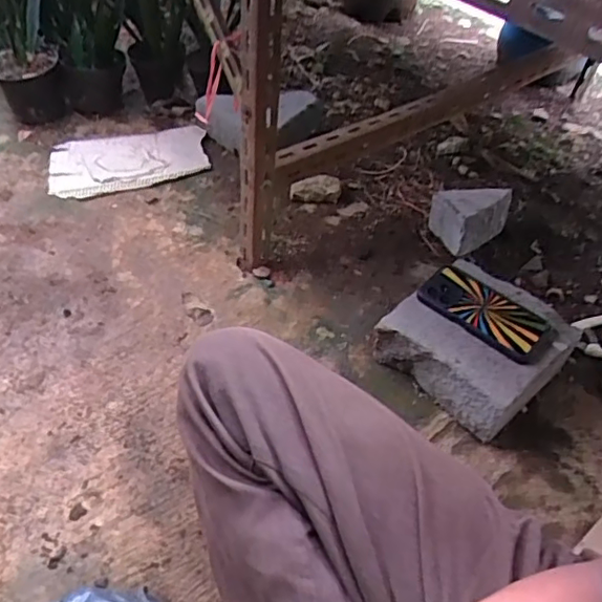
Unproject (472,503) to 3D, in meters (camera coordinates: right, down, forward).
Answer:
(0.146, 0.172, 0.506)

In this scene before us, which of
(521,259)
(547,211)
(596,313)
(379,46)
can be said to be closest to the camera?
(596,313)

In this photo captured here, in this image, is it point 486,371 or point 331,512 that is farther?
point 486,371

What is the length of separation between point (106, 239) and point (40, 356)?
0.266m

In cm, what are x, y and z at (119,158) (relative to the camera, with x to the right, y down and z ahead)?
(-36.9, -28.8, 121.0)

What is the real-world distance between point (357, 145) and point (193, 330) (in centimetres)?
44.8

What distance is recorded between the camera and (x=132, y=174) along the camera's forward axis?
1.174 m

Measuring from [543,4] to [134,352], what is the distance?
682 millimetres

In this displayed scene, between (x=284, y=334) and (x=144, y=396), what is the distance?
0.237 meters

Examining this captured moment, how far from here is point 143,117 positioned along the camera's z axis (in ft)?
4.405

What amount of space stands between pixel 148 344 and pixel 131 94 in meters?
0.756

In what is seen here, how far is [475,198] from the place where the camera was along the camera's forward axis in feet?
3.542

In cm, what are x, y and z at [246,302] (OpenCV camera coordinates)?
(-8.8, 0.3, 96.8)

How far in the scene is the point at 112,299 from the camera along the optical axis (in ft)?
3.152

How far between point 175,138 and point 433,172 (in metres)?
0.566

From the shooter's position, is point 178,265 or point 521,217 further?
point 521,217

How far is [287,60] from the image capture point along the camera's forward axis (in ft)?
5.369

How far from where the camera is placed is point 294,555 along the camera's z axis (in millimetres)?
485

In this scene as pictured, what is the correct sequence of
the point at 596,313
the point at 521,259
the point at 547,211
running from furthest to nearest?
the point at 547,211
the point at 521,259
the point at 596,313

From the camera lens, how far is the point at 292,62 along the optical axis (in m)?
1.633

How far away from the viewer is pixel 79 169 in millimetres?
1169

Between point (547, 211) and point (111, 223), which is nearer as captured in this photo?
point (111, 223)

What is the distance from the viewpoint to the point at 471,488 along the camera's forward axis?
51.9 centimetres
